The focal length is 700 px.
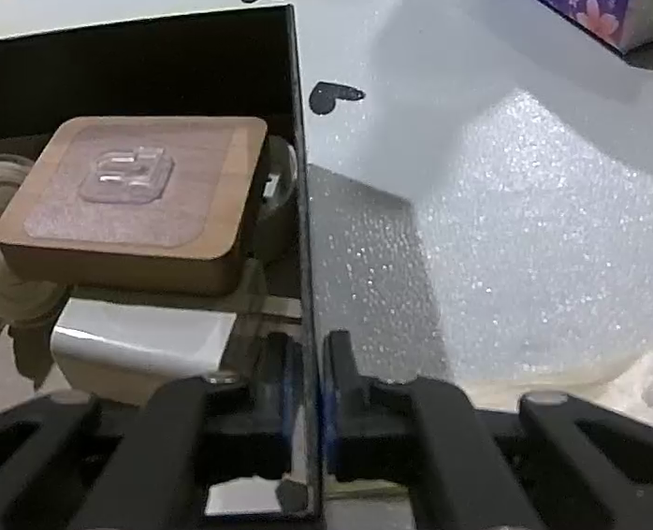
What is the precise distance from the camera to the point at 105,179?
19.9 centimetres

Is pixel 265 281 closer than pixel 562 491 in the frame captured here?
No

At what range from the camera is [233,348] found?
0.588ft

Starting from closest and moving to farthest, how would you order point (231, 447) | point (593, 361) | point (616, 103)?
1. point (231, 447)
2. point (593, 361)
3. point (616, 103)

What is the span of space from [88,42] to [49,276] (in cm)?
8.7

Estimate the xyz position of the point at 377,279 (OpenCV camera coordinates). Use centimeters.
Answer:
(1.6, 0.5, 22.5)

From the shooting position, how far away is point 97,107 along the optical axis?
24.2 cm

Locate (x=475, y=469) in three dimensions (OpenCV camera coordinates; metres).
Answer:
(0.016, 0.022, 0.072)

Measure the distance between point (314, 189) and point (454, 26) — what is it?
0.137 m

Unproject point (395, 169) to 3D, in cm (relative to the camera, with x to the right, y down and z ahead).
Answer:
(2.6, -3.6, 26.3)

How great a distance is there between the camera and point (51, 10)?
14.88 inches

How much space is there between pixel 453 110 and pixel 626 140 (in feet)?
0.245

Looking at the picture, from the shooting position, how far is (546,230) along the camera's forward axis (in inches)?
9.26

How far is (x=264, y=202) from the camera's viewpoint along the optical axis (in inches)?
8.09

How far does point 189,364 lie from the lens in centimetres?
17.4

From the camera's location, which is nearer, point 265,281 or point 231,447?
point 231,447

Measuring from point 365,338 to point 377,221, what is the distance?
0.166 feet

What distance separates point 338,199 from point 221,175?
6.5 cm

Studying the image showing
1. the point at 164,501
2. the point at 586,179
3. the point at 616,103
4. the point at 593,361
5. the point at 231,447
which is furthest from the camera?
the point at 616,103

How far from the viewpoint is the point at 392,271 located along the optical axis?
228 millimetres

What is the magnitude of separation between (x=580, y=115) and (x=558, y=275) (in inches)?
3.67

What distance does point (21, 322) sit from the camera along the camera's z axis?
20.8cm

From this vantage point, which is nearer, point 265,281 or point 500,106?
point 265,281
